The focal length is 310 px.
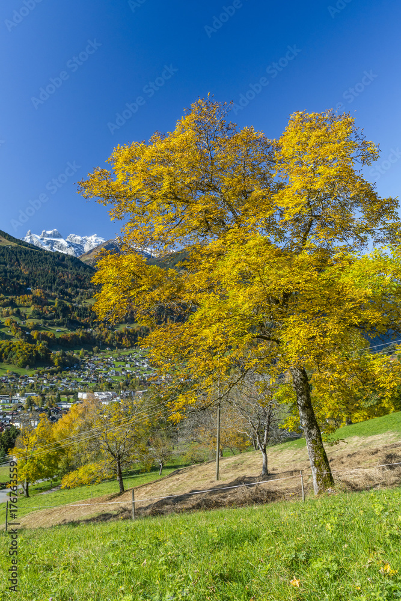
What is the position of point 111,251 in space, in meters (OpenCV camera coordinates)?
(-3.12, -1.72, 10.91)

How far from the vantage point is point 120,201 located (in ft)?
37.8

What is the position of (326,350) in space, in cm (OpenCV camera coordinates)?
(339, 133, 837)

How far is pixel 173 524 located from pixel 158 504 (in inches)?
451

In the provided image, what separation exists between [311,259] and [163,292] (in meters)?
4.84

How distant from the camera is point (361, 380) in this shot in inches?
356

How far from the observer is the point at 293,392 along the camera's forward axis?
11625mm

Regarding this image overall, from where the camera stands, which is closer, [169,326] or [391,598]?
[391,598]

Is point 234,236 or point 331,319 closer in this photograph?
point 331,319

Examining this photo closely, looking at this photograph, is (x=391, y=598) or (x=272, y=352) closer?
(x=391, y=598)

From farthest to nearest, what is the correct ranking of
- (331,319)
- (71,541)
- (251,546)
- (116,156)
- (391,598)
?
1. (116,156)
2. (331,319)
3. (71,541)
4. (251,546)
5. (391,598)

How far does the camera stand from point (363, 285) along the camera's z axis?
7.68 meters

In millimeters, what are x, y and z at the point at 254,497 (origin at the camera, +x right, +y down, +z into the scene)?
(2223, 8113, 12797)

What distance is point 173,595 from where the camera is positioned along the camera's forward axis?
291 centimetres

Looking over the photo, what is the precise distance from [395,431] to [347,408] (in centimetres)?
1255

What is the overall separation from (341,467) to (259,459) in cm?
1495

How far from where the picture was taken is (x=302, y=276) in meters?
8.09

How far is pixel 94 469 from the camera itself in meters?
31.3

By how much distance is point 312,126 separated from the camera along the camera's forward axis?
10945mm

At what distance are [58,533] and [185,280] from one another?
756 cm

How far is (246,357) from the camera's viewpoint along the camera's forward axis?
9266mm

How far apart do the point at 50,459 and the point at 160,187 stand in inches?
2095

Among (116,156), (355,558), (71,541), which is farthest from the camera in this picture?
(116,156)
